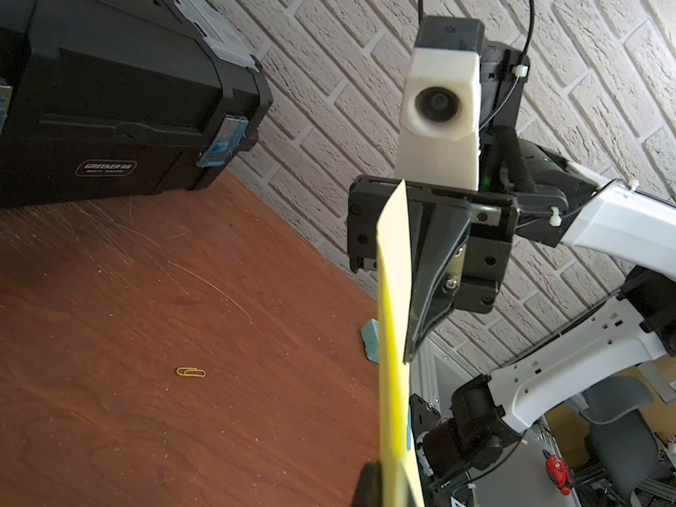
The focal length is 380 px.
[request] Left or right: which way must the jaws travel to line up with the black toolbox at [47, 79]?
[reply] Left
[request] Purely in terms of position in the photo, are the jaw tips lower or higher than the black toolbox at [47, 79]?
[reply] Lower
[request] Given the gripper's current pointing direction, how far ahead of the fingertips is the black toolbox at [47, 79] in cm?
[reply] Roughly 21.9cm
